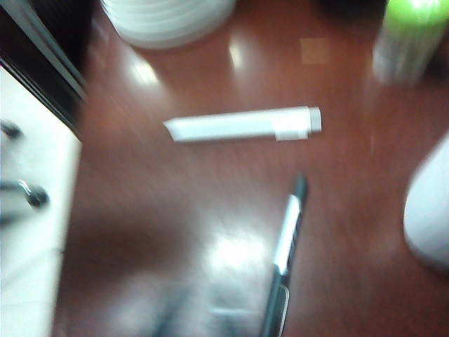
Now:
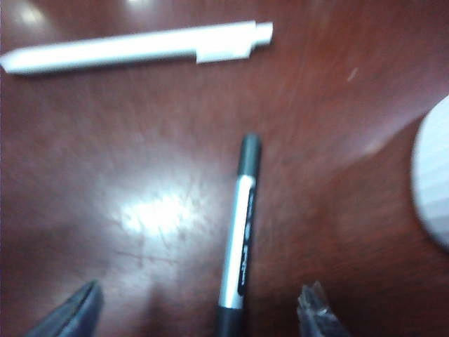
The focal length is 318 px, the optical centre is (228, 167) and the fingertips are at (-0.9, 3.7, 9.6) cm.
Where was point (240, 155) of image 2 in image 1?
[294, 183]
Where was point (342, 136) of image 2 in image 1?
[362, 185]
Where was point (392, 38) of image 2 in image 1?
[404, 123]
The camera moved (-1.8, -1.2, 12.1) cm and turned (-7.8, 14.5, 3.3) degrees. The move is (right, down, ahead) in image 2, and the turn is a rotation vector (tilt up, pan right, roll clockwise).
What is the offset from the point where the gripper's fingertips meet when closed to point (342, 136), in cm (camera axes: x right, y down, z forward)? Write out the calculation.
Same point in image 1: (362, 185)
Lens distortion: small
With the camera's turn undone = (362, 185) rotated by (7.8, -14.5, -3.3) degrees = (274, 137)
Shift in x = 274 - 342 = -68 px
Pixels from centre = 274 - 228 = 46 px
Depth = (focal length · move right - pixels from centre · move ahead) / shift = (318 · (-1.8) - 46 · 12.1) / (-68) = (-572.4 - 556.6) / (-68) = -1129 / (-68) = 16.6 cm
Right of the camera = (x - centre x) · depth / focal length = (342 - 228) · 16.6 / 318 = 6.0 cm
Down from the camera = (y - centre y) · depth / focal length = (136 - 167) · 16.6 / 318 = -1.6 cm
From the fingertips = (right, down, depth) - fingertips = (6.0, -1.6, 16.6) - (-0.9, 3.7, 9.6) = (6.9, -5.3, 7.0) cm
Between the fingers? no
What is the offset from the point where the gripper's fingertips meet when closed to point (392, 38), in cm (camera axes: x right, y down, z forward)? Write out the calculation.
Same point in image 1: (404, 123)
Lens distortion: small
With the camera's turn undone = (404, 123) rotated by (7.8, -14.5, -3.3) degrees = (310, 77)
Shift in x = 310 - 392 = -82 px
Pixels from centre = 310 - 228 = 82 px
Depth = (focal length · move right - pixels from centre · move ahead) / shift = (318 · (-1.8) - 82 · 12.1) / (-82) = (-572.4 - 992.2) / (-82) = -1564.6 / (-82) = 19.1 cm
Right of the camera = (x - centre x) · depth / focal length = (392 - 228) · 19.1 / 318 = 9.9 cm
Down from the camera = (y - centre y) · depth / focal length = (38 - 167) · 19.1 / 318 = -7.7 cm
From the fingertips = (right, down, depth) - fingertips = (9.9, -7.7, 19.1) - (-0.9, 3.7, 9.6) = (10.8, -11.4, 9.5) cm
Between the fingers? no
